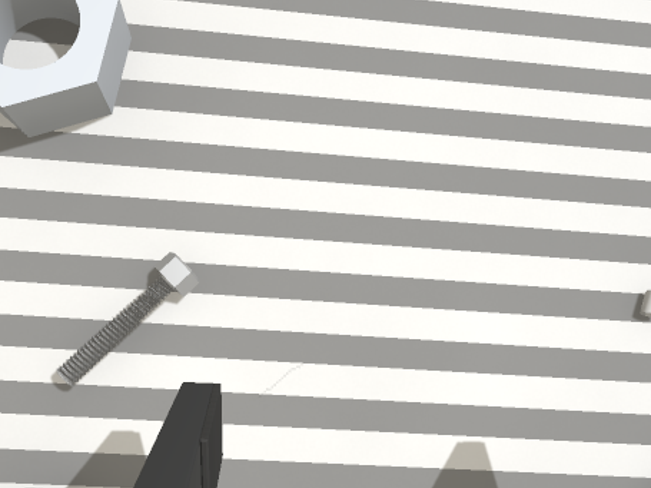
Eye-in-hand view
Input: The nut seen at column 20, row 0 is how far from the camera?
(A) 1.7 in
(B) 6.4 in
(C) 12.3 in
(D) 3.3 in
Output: (B) 6.4 in
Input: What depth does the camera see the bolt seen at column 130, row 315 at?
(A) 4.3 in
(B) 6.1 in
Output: (B) 6.1 in
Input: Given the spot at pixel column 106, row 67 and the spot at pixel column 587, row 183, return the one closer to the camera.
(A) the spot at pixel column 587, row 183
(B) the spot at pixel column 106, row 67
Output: (B) the spot at pixel column 106, row 67
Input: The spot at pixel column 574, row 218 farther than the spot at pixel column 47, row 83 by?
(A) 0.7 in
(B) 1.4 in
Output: (B) 1.4 in
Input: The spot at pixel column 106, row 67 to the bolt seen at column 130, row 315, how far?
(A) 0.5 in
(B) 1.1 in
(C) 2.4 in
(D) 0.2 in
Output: (C) 2.4 in
